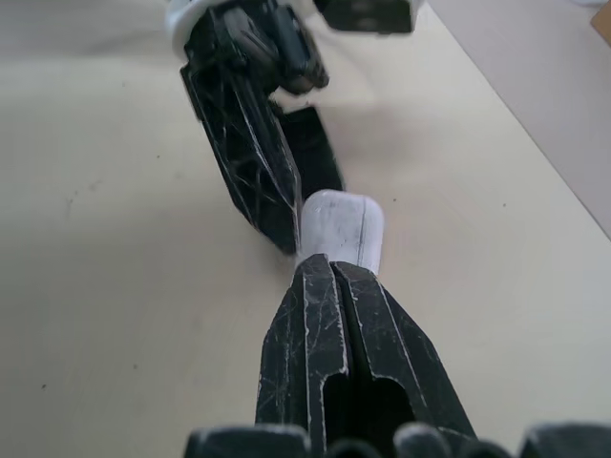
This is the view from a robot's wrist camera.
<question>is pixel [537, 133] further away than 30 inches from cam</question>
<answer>No.</answer>
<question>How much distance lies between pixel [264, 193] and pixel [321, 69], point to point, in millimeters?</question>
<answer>81 millimeters.</answer>
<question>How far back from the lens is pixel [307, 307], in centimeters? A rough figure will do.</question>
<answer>7 centimeters.</answer>
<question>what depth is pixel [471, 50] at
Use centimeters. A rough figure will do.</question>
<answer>31 centimeters.</answer>
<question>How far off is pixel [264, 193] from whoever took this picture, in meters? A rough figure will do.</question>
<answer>0.13 meters.</answer>
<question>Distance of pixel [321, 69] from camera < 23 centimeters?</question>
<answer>Yes.</answer>
